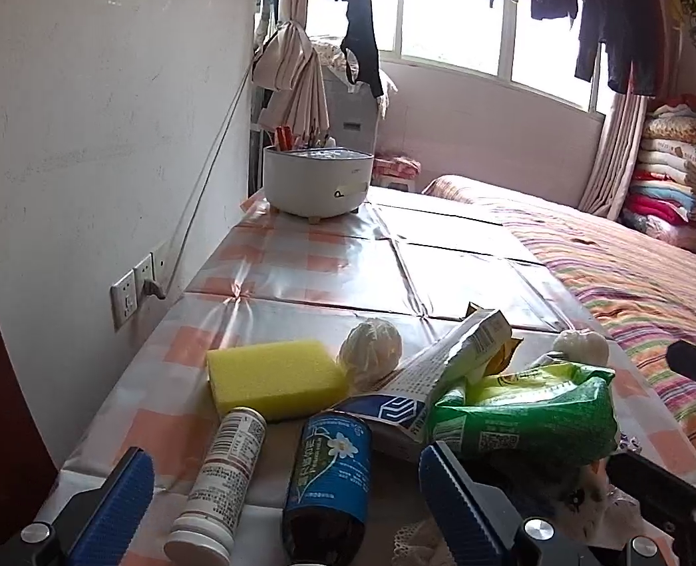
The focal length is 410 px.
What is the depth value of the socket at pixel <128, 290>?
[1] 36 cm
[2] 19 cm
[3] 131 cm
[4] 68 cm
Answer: 4
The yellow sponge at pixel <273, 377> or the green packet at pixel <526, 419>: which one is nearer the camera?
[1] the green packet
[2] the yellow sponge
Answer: 1
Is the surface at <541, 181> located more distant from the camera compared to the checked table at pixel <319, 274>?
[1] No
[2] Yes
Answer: 2
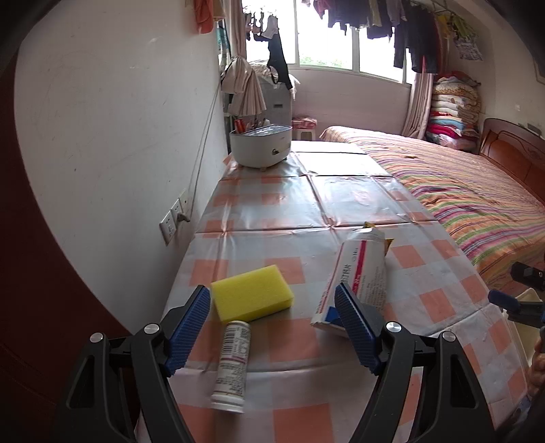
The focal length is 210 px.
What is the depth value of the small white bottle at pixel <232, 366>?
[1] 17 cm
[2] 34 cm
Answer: 1
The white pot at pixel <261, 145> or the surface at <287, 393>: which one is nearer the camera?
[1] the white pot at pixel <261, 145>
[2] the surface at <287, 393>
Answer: 2
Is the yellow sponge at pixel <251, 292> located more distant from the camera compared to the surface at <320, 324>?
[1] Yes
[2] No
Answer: 1
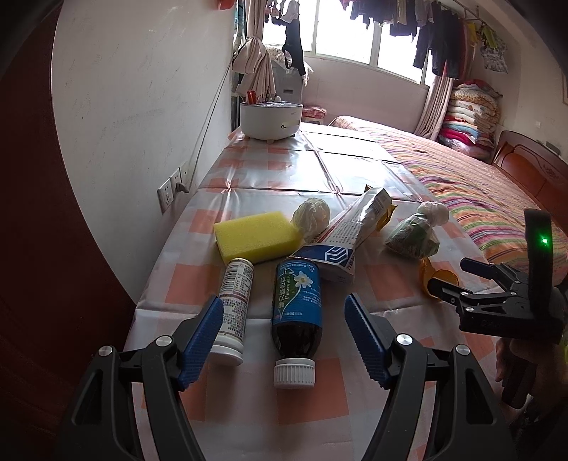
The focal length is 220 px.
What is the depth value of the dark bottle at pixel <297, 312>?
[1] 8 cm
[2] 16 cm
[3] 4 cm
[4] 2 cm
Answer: 2
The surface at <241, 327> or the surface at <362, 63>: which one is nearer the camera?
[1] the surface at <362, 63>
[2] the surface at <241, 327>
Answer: 2
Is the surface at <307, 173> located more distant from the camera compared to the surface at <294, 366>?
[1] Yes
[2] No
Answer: 1
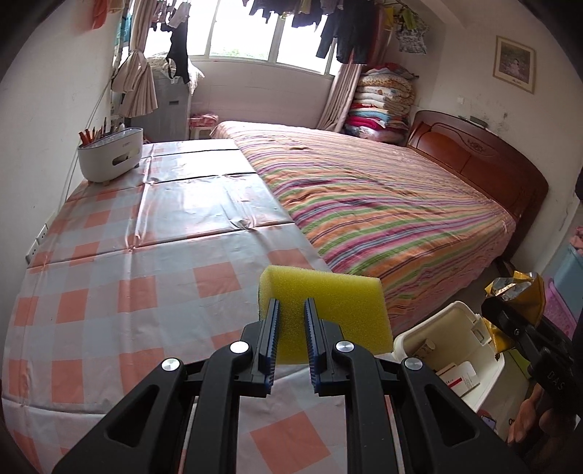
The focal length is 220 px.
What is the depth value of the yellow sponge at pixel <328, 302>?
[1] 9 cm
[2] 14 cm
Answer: 2
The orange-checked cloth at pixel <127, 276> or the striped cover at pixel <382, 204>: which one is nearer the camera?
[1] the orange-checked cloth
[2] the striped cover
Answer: 1
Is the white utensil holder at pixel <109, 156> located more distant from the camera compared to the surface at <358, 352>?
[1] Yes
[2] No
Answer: 1
